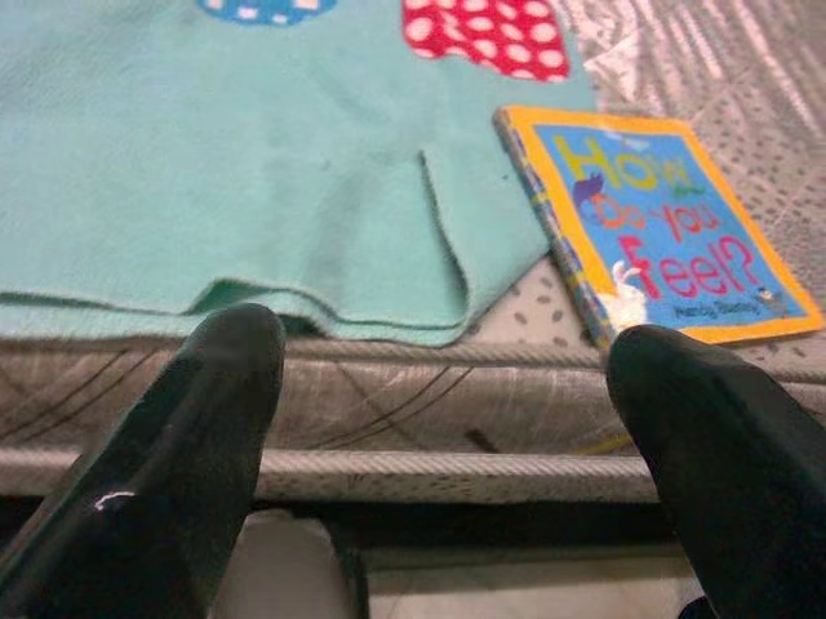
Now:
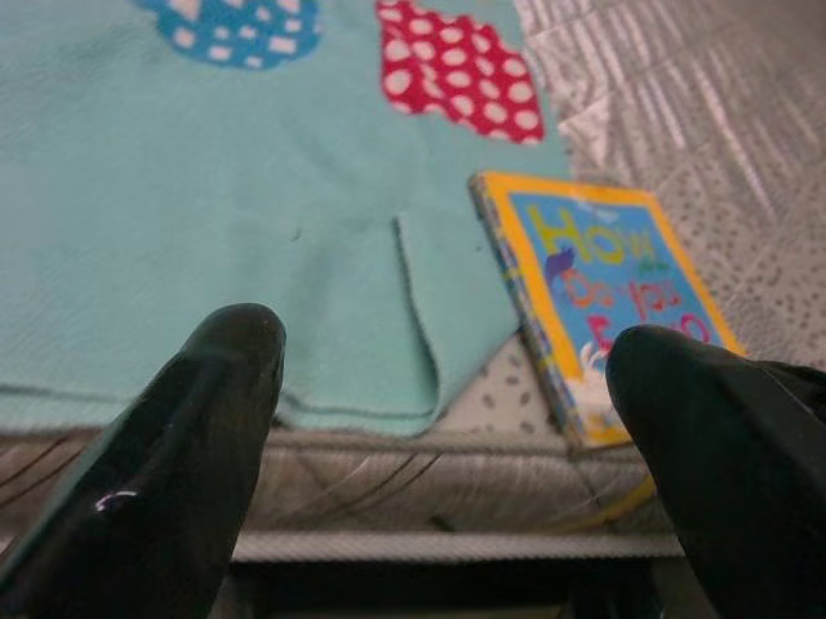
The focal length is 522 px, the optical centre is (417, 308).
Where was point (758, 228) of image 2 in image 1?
[805, 152]
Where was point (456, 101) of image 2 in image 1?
[477, 44]
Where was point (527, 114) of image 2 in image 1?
[551, 53]
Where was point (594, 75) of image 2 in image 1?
[622, 13]
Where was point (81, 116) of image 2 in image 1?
[126, 73]
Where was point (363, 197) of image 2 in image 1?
[389, 134]
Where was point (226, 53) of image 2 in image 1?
[253, 12]
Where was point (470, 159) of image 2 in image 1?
[494, 96]
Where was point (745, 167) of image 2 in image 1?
[790, 93]
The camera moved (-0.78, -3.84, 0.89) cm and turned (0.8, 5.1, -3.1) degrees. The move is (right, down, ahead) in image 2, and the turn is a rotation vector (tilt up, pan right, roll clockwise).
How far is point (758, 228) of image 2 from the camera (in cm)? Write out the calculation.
Same point in image 1: (805, 152)
Lens distortion: small
Without the rotation = (805, 152) rotated by (-0.8, -5.1, 3.1) degrees = (743, 187)
Shift in y = 187 - 228 = -41 px
Pixels from centre = 187 - 308 = -121 px
Depth = (focal length * move down - pixels from centre * move ahead) / shift = (522 * (-3.84) - (-121) * 0.89) / (-41) = (-2004.48 - (-107.69)) / (-41) = -1896.79 / (-41) = 46.3 cm
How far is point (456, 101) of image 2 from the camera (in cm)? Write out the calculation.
Same point in image 1: (477, 44)
Lens distortion: small
Without the rotation = (477, 44) rotated by (-0.8, -5.1, 3.1) degrees = (444, 57)
Shift in y = 57 - 101 = -44 px
Pixels from centre = 57 - 308 = -251 px
Depth = (focal length * move down - pixels from centre * move ahead) / shift = (522 * (-3.84) - (-251) * 0.89) / (-44) = (-2004.48 - (-223.39)) / (-44) = -1781.09 / (-44) = 40.5 cm
